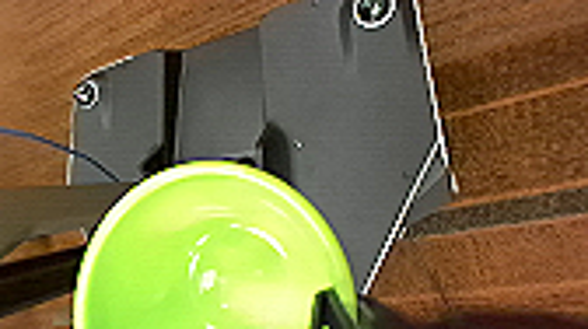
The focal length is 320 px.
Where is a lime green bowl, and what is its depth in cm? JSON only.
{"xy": [215, 253], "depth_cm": 15.7}
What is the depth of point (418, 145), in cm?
39.0
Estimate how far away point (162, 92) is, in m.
0.555
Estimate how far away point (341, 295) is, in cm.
12.3
